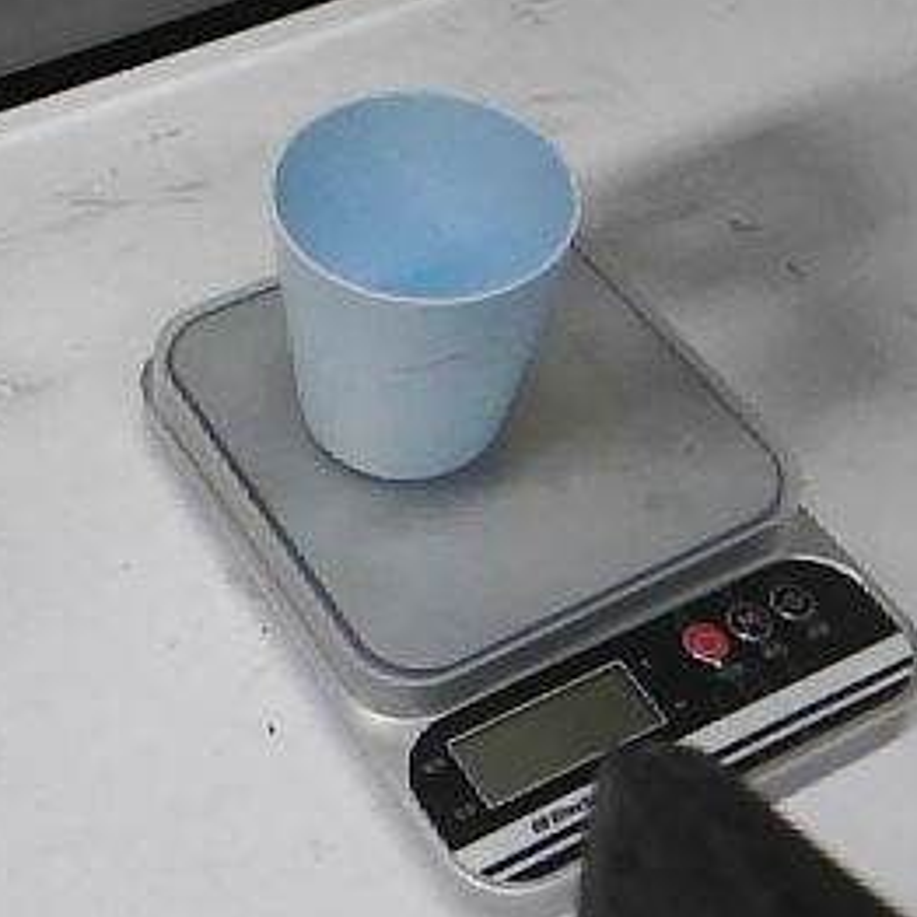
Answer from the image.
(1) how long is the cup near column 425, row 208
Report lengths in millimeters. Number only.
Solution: 100
